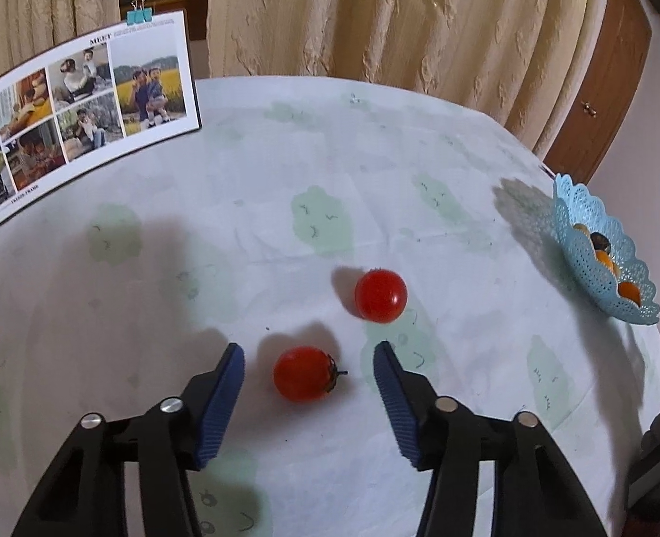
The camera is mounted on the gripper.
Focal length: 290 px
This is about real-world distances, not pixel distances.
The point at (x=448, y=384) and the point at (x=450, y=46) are 863mm apart.
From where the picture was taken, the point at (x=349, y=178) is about 241mm away.
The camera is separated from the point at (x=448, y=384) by 144mm.
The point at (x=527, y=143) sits 807mm from the camera.
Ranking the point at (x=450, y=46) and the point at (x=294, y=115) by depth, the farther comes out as the point at (x=450, y=46).
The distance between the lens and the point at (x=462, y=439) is 61mm.
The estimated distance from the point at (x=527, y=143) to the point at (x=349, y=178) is 980mm.
